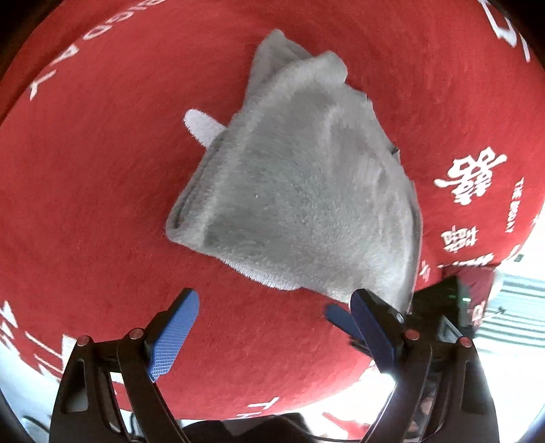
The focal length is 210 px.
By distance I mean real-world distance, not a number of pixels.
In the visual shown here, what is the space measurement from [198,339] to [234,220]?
101 mm

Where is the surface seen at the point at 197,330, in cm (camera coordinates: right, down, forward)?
(-6.0, 7.8, 14.6)

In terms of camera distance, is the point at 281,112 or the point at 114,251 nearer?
the point at 114,251

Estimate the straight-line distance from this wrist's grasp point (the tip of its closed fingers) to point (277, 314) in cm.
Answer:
7.1

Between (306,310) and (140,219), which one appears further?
(306,310)

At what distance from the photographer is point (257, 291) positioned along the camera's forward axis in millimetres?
173

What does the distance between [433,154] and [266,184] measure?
13.92 inches

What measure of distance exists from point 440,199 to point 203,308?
538mm

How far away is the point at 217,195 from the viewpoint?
131mm

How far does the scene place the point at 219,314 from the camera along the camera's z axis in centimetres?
15.5

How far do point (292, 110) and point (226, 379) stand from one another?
26.2cm

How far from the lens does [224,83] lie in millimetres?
152

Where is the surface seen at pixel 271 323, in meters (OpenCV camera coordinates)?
(-0.001, 0.085, 0.184)

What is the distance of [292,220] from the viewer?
16.7 cm

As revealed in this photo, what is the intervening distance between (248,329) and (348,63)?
350 mm

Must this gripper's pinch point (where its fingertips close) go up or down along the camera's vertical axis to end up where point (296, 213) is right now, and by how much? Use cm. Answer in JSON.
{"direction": "up", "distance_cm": 5.0}

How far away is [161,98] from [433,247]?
2.753 ft

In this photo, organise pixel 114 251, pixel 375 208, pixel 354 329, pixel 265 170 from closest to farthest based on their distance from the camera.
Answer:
pixel 114 251, pixel 265 170, pixel 354 329, pixel 375 208

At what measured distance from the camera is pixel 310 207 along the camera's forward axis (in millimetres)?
180

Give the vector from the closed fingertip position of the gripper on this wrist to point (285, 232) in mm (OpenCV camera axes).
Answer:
(10, -34, 33)

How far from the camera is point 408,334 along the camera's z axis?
0.205ft

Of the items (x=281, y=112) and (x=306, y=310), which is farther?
(x=306, y=310)

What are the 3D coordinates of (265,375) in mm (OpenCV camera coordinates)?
(-8, 155, 189)

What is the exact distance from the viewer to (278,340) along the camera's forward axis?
192 mm

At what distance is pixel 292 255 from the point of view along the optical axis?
167 mm

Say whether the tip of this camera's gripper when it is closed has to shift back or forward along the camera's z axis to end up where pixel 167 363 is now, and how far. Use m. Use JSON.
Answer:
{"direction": "back", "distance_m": 0.060}

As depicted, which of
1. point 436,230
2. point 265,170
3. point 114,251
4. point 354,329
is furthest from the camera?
point 436,230
